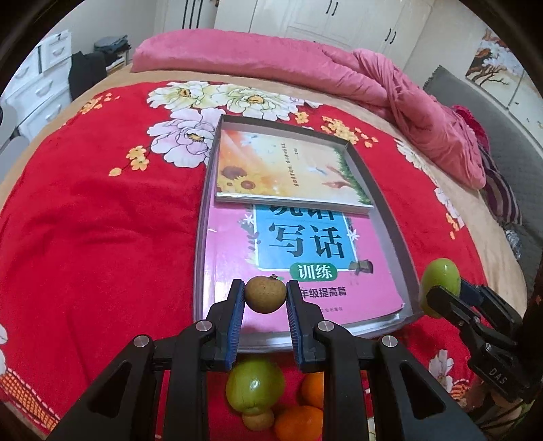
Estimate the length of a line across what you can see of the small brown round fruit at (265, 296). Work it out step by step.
Actual span ≈ 2.1 cm
Opposite edges: (264, 275), (266, 313)
Span in the image = √((266 − 264)² + (313 − 275)²) = 38 px
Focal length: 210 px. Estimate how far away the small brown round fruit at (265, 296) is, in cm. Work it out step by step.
Depth = focal length × actual span / span in the image = 210 × 2.1 / 38 = 11.6 cm
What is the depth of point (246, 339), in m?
0.150
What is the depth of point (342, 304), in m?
0.186
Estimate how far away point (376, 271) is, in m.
0.219
